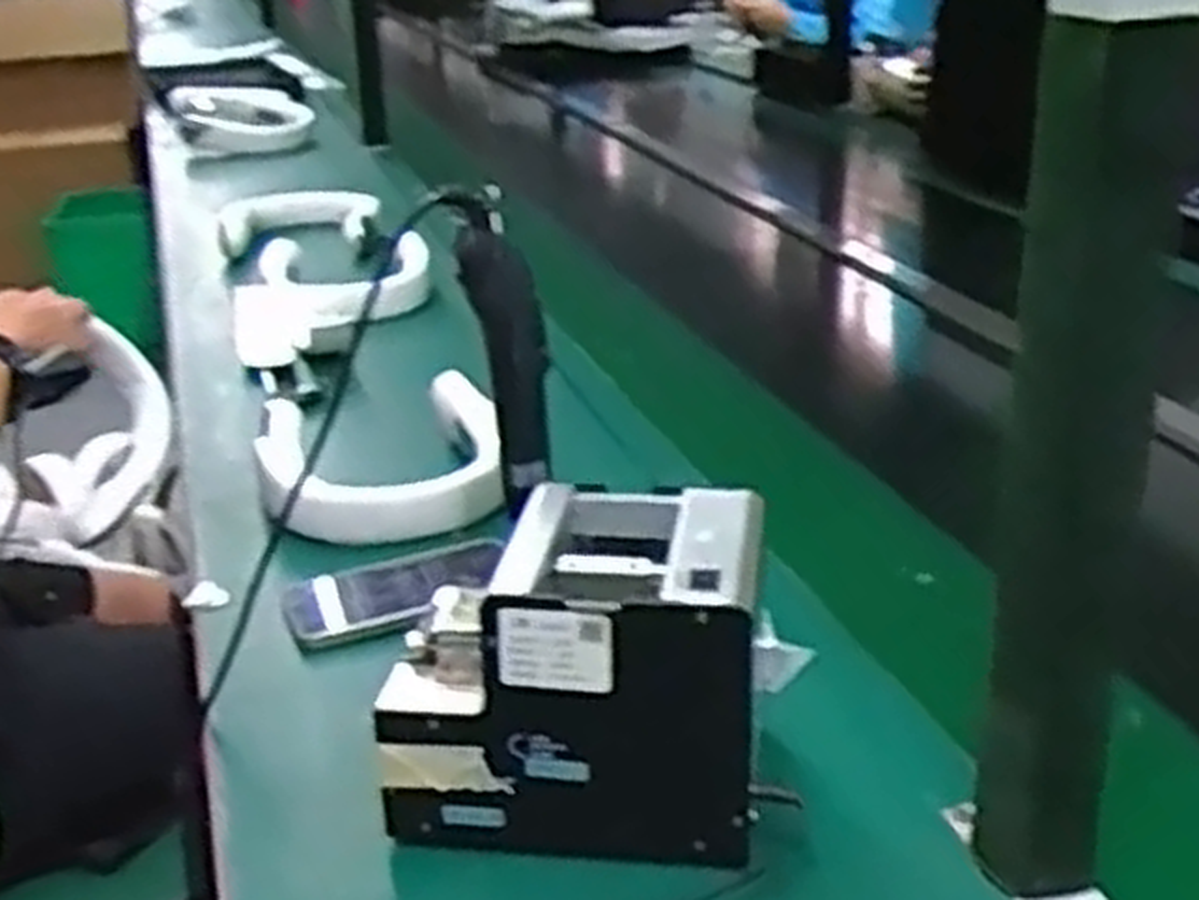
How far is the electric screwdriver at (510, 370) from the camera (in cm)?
81.5
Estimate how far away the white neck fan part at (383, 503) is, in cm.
106.6
